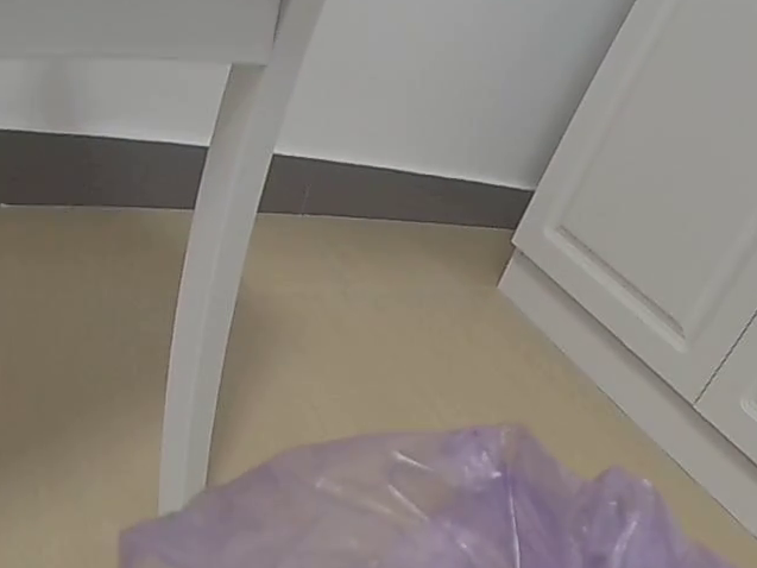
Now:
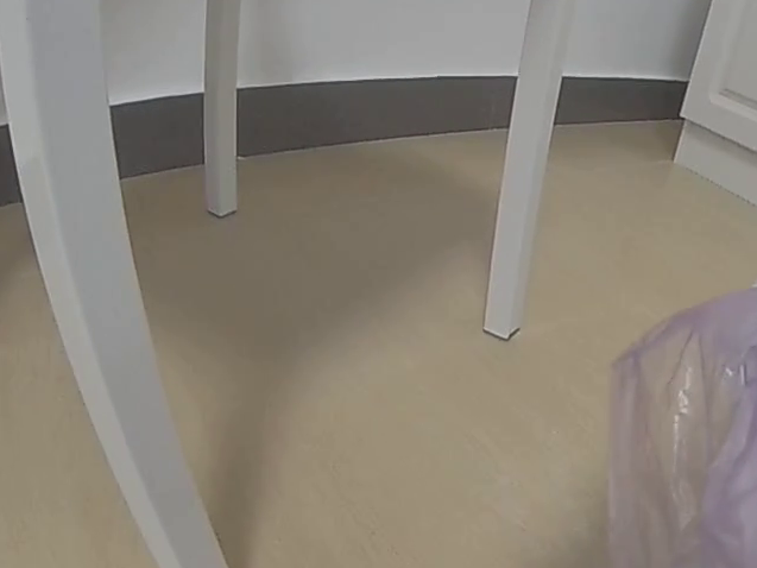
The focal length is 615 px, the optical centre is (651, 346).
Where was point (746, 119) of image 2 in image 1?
[576, 265]
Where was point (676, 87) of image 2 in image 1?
[521, 205]
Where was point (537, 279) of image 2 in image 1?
[254, 443]
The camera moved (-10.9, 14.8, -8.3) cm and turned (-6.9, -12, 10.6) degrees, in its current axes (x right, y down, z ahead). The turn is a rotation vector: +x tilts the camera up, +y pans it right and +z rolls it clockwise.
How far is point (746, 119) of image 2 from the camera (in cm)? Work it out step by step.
Same point in image 1: (576, 265)
Lens distortion: too large to triangulate
Estimated depth: about 94.5 cm
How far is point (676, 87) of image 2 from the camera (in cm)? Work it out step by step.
Same point in image 1: (521, 205)
Lens distortion: too large to triangulate
Estimated depth: about 129.5 cm
